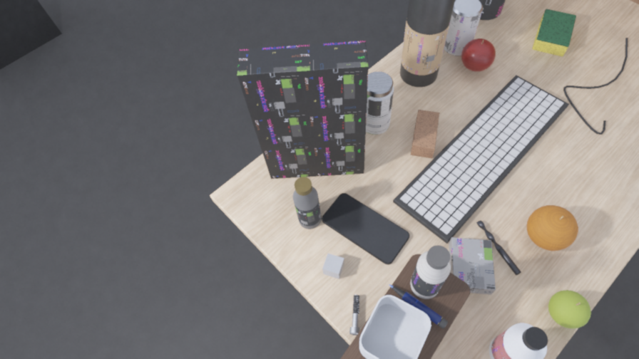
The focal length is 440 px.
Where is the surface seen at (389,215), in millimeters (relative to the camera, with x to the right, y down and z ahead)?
(138, 71, 858)

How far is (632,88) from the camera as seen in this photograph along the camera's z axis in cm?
97.2

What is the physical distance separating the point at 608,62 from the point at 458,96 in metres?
0.363

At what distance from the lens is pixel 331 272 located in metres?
0.781

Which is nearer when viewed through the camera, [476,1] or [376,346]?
[376,346]

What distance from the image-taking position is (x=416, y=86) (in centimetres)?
101.5

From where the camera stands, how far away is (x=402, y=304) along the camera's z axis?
2.138ft

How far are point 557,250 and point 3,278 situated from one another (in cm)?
209.8

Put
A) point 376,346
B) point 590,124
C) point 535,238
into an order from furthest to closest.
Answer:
point 590,124, point 535,238, point 376,346

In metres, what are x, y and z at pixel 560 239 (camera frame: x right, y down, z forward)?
(0.410, 0.103, 0.747)

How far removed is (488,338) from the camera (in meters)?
0.734

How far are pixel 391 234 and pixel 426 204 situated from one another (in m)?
0.093

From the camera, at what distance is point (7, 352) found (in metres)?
1.712

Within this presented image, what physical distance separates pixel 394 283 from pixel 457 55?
0.616 metres

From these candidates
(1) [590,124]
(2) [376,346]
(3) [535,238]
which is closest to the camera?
(2) [376,346]

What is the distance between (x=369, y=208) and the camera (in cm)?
86.0

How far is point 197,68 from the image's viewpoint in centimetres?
241.1

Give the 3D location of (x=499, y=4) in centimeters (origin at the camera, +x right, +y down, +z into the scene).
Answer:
(43.8, -42.6, 106.6)

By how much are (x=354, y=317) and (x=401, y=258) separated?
0.141m

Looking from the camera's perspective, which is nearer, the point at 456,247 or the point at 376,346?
the point at 376,346

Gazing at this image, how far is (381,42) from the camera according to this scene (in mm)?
2417

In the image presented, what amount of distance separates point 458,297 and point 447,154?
32.0 cm

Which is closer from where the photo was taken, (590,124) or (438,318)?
(438,318)
